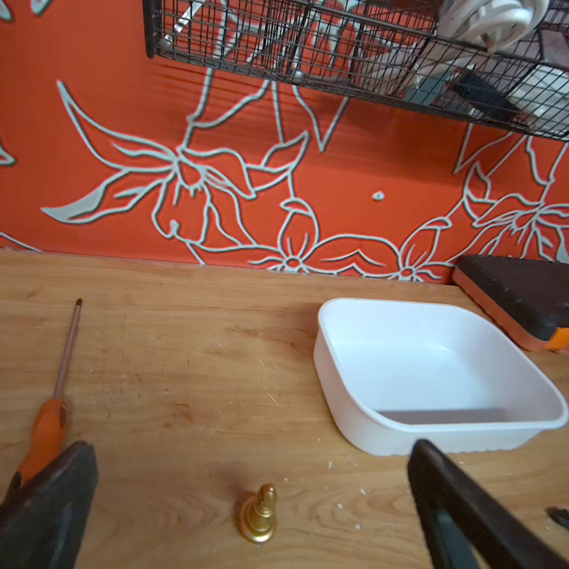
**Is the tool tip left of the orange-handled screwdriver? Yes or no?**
No.

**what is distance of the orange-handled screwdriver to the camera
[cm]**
Approximately 25.5 centimetres.

